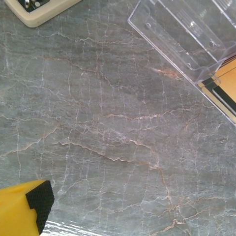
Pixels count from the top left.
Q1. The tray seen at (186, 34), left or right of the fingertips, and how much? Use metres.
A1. 0.044 metres right

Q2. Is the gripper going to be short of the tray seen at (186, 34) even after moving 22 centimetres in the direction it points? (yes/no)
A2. no

